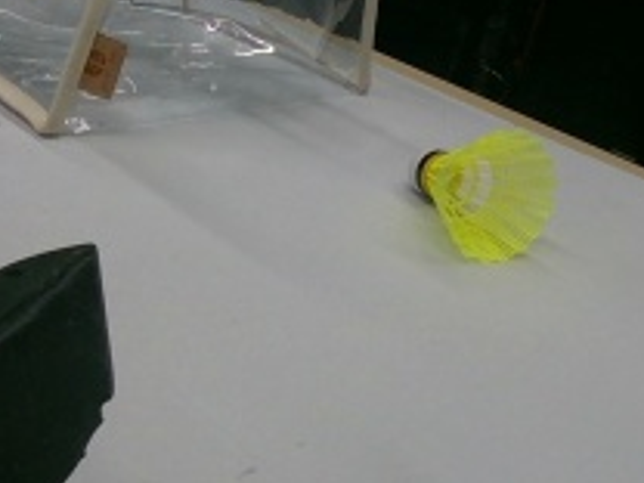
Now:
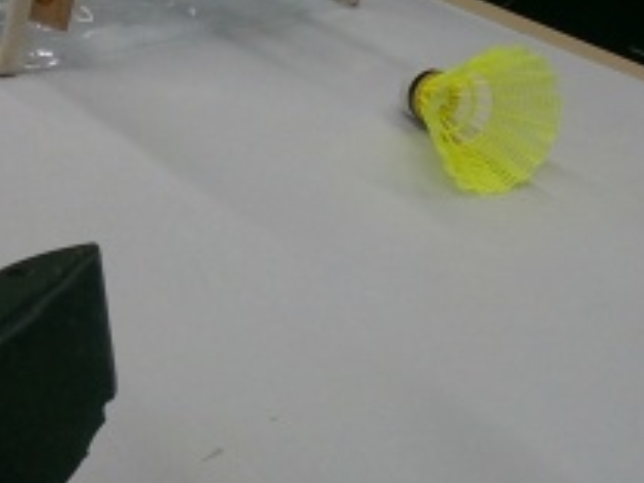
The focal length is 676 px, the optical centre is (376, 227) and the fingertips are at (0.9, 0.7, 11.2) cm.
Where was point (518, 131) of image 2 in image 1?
[516, 208]
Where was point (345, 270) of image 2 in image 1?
[360, 321]
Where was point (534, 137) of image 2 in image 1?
[530, 214]
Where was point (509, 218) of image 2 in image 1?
[509, 284]
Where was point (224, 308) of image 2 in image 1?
[248, 347]
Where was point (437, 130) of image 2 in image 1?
[443, 204]
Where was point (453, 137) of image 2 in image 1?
[457, 211]
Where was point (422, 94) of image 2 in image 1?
[430, 171]
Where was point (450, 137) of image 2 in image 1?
[454, 211]
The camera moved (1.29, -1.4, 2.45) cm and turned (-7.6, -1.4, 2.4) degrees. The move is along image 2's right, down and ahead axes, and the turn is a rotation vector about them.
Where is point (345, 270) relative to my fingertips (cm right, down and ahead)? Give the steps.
In image 1: (360, 321)
Lens distortion: small
With the camera's turn undone = (360, 321) rotated by (7.6, 1.4, -2.4) degrees = (379, 231)
Parallax in y = 231 − 270 = -39 px
Pixels from centre = 231 − 227 = 4 px
Depth = (focal length × move down − pixels from centre × move ahead) / parallax = (676 × (-1.4) − 4 × 2.45) / (-39) = (-946.4 − 9.8) / (-39) = -956.2 / (-39) = 24.5 cm
Right of the camera = (x − centre x) × depth / focal length = (345 − 376) × 24.5 / 676 = -1.1 cm
Down from the camera = (y − centre y) × depth / focal length = (270 − 227) × 24.5 / 676 = 1.6 cm
From the fingertips = (right, down, depth) − fingertips = (-1.1, 1.6, 24.5) − (0.9, 0.7, 11.2) = (-2.0, 0.9, 13.3) cm
Would the fingertips close on that exact spot? no
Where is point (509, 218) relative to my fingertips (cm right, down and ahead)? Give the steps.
In image 1: (509, 284)
Lens distortion: small
With the camera's turn undone = (509, 284) rotated by (7.6, 1.4, -2.4) degrees = (526, 188)
Parallax in y = 188 − 218 = -30 px
Pixels from centre = 188 − 227 = -39 px
Depth = (focal length × move down − pixels from centre × move ahead) / parallax = (676 × (-1.4) − (-39) × 2.45) / (-30) = (-946.4 − (-95.55)) / (-30) = -850.85 / (-30) = 28.4 cm
Right of the camera = (x − centre x) × depth / focal length = (509 − 376) × 28.4 / 676 = 5.6 cm
Down from the camera = (y − centre y) × depth / focal length = (218 − 227) × 28.4 / 676 = -0.4 cm
From the fingertips = (right, down, depth) − fingertips = (5.6, -0.4, 28.4) − (0.9, 0.7, 11.2) = (4.7, -1.1, 17.2) cm
Would the fingertips close on that exact spot? no
